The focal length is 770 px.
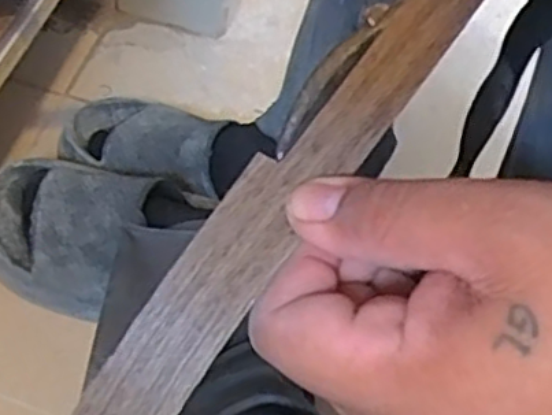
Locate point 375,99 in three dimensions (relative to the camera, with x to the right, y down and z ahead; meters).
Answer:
(0.030, -0.033, 0.235)

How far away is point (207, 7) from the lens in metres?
0.79

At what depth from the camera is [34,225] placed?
1.895ft

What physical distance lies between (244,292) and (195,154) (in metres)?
0.41

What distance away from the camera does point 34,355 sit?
60.0cm

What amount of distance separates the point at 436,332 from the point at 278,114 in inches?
16.94

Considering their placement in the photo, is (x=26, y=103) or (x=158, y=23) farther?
(x=158, y=23)

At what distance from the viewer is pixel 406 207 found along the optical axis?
7.81 inches

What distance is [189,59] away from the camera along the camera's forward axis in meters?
0.80

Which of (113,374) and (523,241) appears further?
(113,374)

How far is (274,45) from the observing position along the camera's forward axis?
83.2 centimetres

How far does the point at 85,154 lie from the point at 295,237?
18.29 inches

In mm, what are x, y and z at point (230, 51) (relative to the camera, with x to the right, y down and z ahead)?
(-48, -167, 818)

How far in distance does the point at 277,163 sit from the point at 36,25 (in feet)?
1.47

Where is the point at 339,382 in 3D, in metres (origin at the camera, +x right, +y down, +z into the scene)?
(0.015, 0.043, 0.195)

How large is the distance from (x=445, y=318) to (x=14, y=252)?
47.7cm

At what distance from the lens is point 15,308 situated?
24.35 inches

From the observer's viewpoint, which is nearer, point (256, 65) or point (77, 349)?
point (77, 349)

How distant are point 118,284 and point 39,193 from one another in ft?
0.49

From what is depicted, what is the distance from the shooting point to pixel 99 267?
56.6cm

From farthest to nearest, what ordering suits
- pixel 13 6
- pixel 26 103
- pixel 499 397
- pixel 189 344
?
pixel 26 103 > pixel 13 6 > pixel 189 344 > pixel 499 397

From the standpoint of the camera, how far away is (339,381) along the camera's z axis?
195mm

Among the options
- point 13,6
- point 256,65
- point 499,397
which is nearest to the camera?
point 499,397
